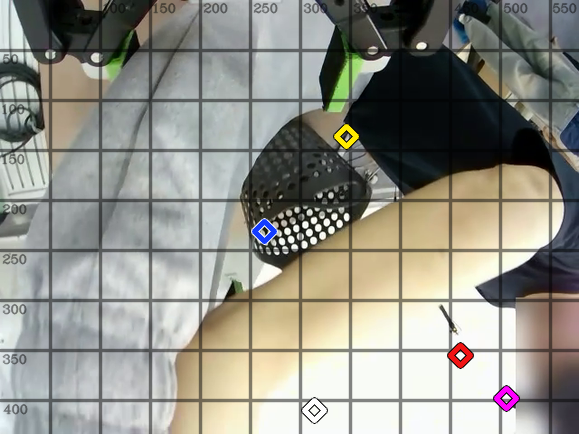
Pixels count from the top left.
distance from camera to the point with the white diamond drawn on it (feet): 5
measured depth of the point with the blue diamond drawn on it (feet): 2
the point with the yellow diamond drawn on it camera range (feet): 7
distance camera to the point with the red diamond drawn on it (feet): 6
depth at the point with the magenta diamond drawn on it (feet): 6
